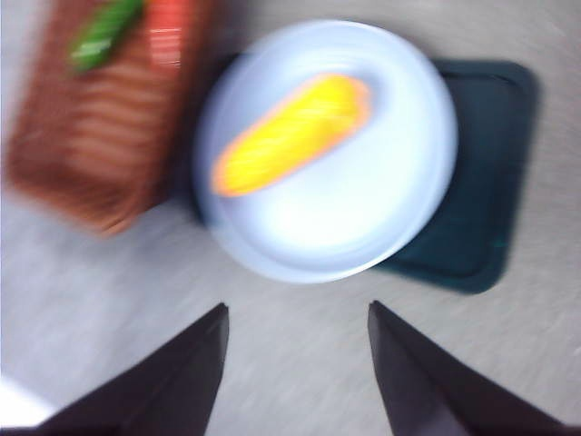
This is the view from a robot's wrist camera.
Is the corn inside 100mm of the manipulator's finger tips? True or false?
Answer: False.
